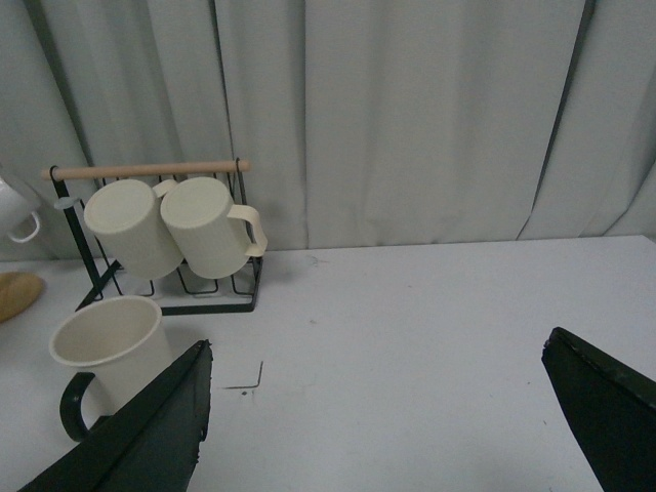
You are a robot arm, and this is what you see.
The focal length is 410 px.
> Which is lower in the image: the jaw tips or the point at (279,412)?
the point at (279,412)
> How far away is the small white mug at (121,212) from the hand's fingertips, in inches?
15.9
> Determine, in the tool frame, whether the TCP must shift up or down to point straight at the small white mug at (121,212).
down
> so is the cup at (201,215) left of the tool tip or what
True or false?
true
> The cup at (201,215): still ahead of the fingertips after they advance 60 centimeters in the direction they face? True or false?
false
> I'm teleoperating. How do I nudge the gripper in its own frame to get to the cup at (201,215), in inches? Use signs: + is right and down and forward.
-5.6, 4.4, 12.3
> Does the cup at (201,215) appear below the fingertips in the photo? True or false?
false
